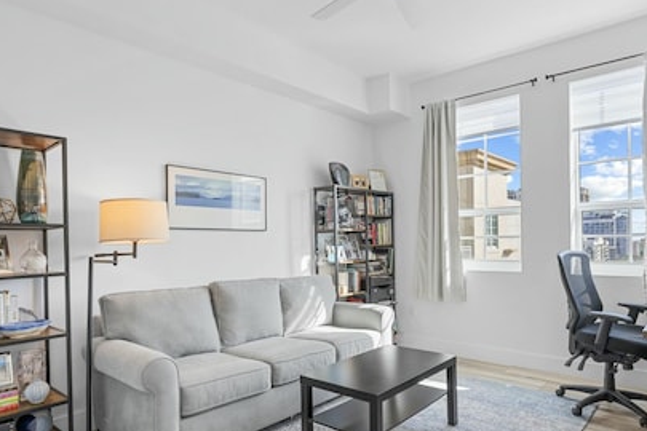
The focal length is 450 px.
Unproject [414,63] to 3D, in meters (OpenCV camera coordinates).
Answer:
(0.88, -1.44, 4.31)

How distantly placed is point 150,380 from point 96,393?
0.79 m

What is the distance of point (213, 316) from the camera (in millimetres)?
3149

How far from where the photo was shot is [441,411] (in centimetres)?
290

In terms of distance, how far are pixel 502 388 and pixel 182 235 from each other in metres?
2.72

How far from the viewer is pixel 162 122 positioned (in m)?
3.38

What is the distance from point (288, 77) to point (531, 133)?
7.16 ft

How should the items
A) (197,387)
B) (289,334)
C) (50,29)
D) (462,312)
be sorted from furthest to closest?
(462,312) > (289,334) > (50,29) > (197,387)

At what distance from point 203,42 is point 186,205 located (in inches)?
45.8

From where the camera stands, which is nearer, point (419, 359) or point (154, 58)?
point (419, 359)

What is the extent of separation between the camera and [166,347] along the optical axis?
9.19ft

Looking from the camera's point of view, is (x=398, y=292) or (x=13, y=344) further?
(x=398, y=292)

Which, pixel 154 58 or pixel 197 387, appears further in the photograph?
pixel 154 58

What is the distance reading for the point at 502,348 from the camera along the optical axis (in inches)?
158

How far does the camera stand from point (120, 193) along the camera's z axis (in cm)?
314

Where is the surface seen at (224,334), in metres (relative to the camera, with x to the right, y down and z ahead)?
(-0.69, 0.85, 3.15)

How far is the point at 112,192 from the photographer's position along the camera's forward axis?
310cm

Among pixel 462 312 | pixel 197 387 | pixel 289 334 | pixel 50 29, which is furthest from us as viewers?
pixel 462 312

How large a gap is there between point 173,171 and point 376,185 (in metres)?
2.18

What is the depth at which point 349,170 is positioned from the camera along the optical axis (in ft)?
15.8

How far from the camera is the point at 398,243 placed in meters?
4.86

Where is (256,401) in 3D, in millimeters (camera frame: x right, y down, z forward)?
(-387, 1096, 2575)

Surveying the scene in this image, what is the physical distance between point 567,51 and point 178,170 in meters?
3.33
